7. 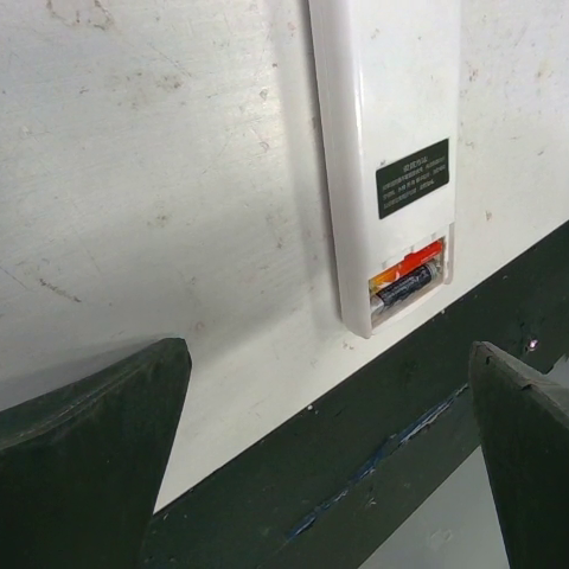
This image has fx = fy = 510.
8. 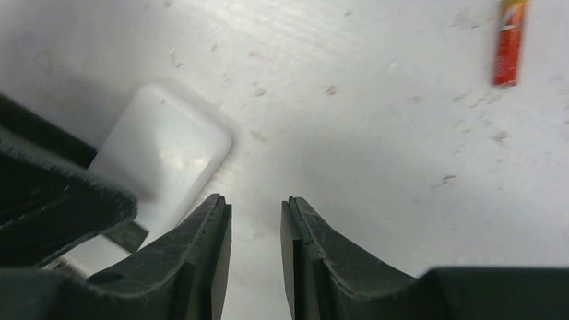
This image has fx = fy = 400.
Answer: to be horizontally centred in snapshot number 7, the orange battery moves left.
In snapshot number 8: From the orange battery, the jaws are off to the left as seen in the photo.
